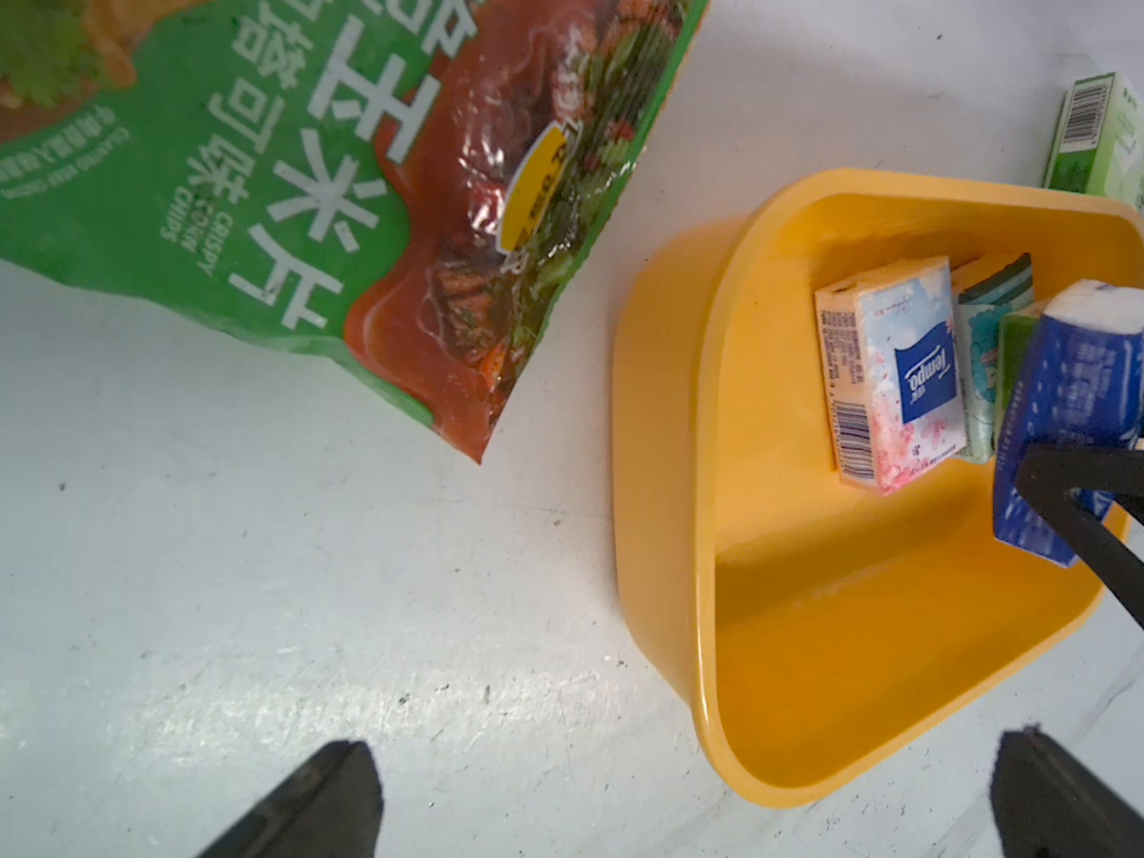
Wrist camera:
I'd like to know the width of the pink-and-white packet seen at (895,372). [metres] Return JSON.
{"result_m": 0.051}
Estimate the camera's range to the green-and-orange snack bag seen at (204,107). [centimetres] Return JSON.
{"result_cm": 10.6}
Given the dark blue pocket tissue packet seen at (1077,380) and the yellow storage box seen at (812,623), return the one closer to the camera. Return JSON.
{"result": "dark blue pocket tissue packet"}
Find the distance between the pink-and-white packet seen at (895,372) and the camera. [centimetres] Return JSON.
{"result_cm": 23.5}
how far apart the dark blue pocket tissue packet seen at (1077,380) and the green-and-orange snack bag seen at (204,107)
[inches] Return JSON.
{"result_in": 8.6}
